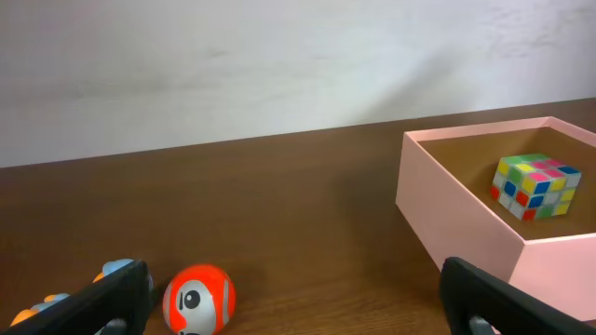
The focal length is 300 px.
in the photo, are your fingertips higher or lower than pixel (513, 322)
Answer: higher
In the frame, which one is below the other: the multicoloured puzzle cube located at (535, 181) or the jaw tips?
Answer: the jaw tips
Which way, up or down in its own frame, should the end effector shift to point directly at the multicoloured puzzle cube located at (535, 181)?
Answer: down
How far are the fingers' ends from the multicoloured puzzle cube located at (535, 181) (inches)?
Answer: 13.2
